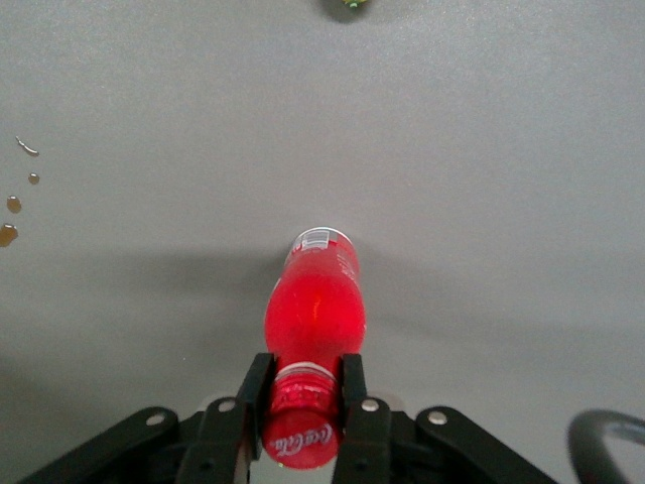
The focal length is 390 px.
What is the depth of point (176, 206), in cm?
29.4
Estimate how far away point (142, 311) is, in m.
0.317
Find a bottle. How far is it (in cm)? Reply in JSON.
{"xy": [314, 322], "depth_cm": 16.1}
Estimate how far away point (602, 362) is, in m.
0.322
